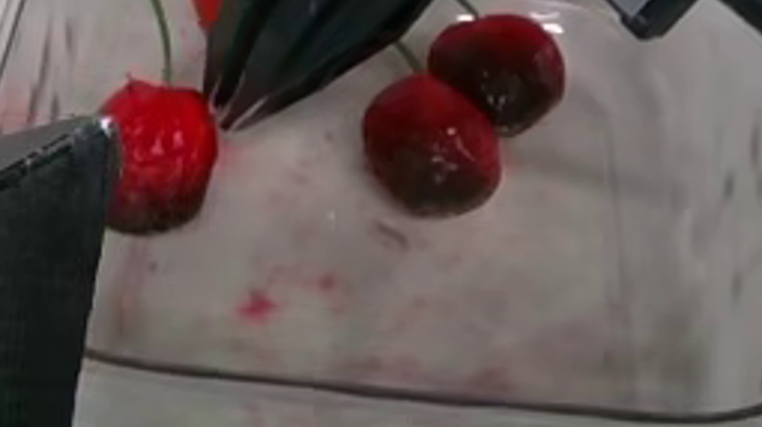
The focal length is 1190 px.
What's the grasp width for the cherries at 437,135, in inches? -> 1.3 inches
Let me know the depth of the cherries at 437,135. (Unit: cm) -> 25.4 centimetres
